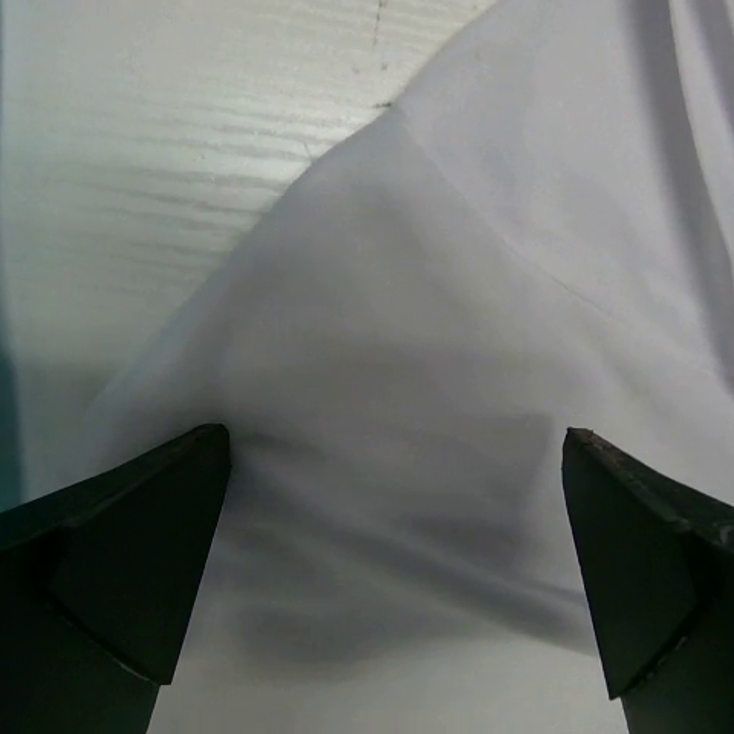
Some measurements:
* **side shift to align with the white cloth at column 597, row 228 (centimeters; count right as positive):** 5
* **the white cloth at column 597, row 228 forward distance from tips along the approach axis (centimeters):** 5
